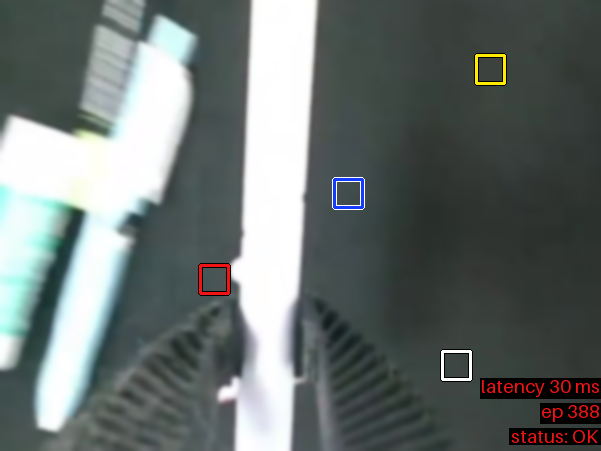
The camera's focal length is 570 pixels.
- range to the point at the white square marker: 202 mm
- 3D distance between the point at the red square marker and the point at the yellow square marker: 121 mm
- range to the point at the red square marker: 199 mm
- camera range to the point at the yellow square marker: 201 mm
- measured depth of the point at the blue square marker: 200 mm
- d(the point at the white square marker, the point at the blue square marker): 73 mm
